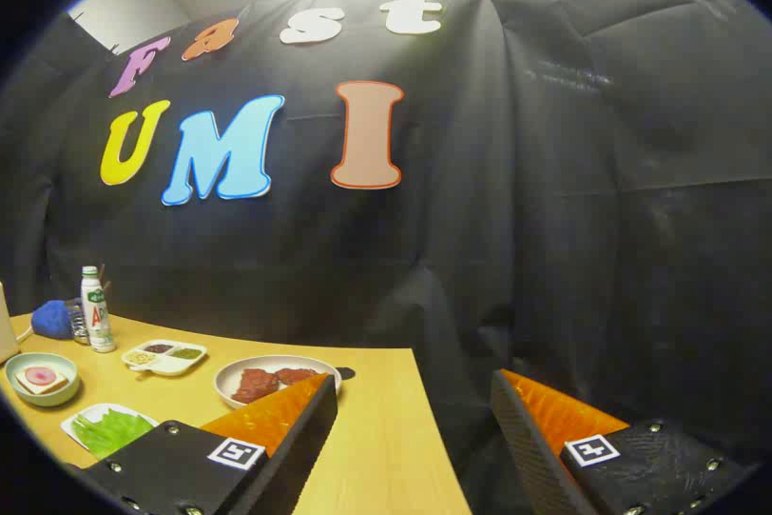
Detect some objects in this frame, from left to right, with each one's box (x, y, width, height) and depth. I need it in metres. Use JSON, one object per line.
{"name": "blue letter M", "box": [162, 95, 122, 111], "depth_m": 0.619}
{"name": "white oval plate", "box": [215, 355, 127, 53], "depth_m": 0.409}
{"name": "brown meat piece", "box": [232, 368, 48, 36], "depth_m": 0.402}
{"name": "brown letter I", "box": [331, 81, 73, 108], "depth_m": 0.676}

